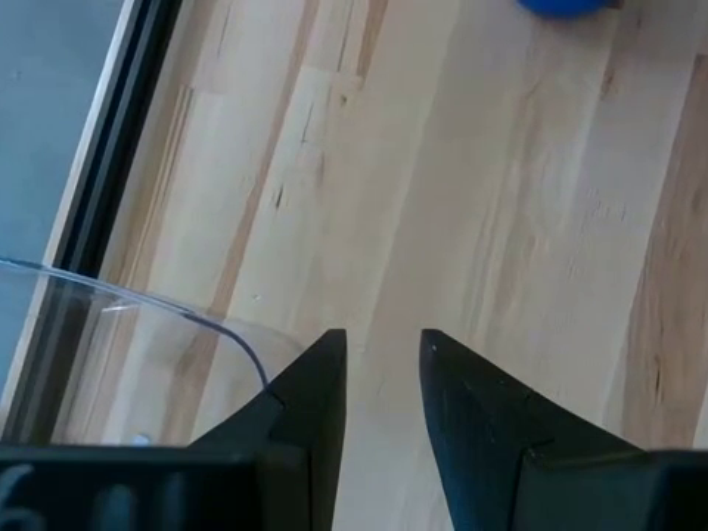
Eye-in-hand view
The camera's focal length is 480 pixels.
| direct distance point (176, 326)–point (95, 337) (centimetres) | 5.9 |
| depth of point (599, 269) (centimetres) | 26.5 |
| Euclidean point (573, 385)–point (288, 47) (centimetres) | 26.7 |
| range point (509, 329) to point (429, 235) (centimetres) | 7.0 |
| measured depth of point (176, 326) (centimetres) | 30.1 |
| farther object (point (573, 385) | point (288, 47)) | point (288, 47) |
| point (95, 337) z distance from camera (centimetres) | 31.0 |
